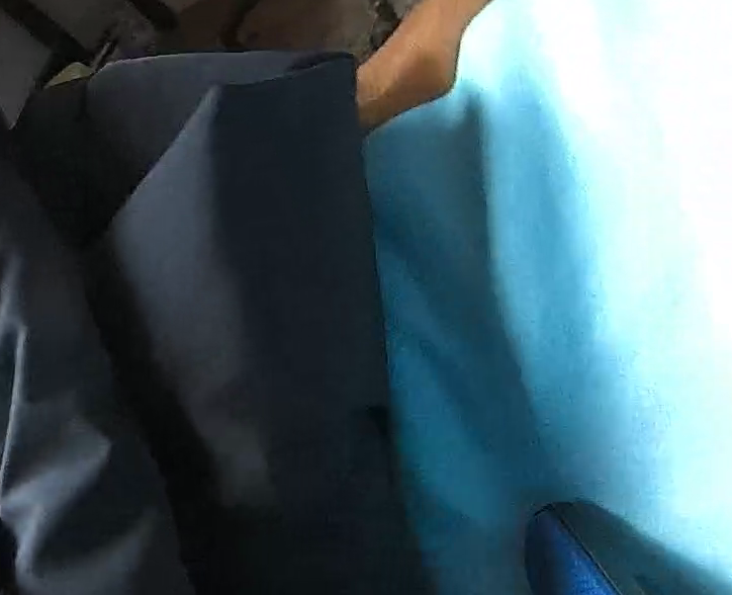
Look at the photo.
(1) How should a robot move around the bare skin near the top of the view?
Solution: Keep clear and don't grip it.
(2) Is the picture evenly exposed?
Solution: No, the right side is so bright that it washes out to white, while much of the left is in deep shadow.
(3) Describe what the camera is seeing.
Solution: Dark grey-blue material with folds and shadows covers the left side, and a bright light-blue surface covers the right. A bit of someone's bare skin shows between them near the top, and a rounded blue object pokes in at the bottom right. The background at the top left is dark and cluttered.
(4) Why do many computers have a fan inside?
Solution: It moves air over the parts to keep them from overheating.
(5) Determine the distance from the point at x=93, y=398 to pixel x=456, y=429. (in cm) Roughly is fine. Reply in plain English.
Solution: Roughly 6 cm in a straight line.
